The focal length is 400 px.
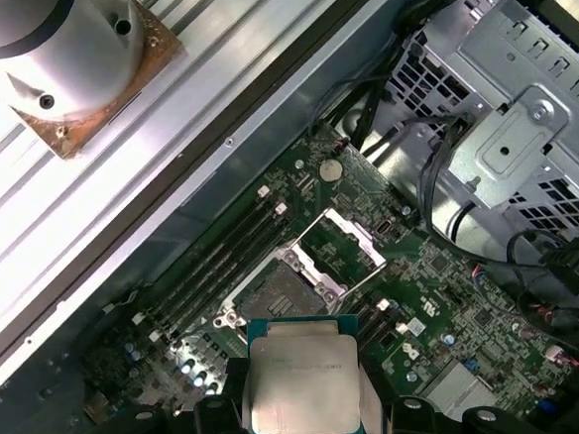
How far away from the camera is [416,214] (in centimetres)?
34.2

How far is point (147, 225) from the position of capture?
19.1cm

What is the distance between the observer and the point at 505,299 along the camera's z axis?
13.27 inches

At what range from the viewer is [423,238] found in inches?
13.41

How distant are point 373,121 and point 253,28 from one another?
0.15 metres

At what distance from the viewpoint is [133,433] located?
0.10 m

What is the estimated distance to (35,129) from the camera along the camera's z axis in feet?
1.17

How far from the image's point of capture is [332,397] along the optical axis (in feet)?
0.49

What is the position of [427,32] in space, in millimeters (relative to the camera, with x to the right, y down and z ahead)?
(96, -128, 272)

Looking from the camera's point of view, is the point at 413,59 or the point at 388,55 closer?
the point at 413,59

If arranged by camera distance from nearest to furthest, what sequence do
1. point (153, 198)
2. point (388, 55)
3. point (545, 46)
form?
point (153, 198), point (545, 46), point (388, 55)

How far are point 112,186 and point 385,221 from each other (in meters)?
0.25

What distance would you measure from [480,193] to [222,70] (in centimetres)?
25.4

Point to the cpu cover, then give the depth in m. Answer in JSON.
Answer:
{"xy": [341, 243], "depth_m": 0.340}

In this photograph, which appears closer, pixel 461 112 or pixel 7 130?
pixel 461 112

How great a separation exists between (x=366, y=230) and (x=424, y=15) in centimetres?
16.8

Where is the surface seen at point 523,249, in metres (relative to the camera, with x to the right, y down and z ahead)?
(0.211, 0.029, 0.355)

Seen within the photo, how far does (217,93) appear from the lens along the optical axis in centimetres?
37.4
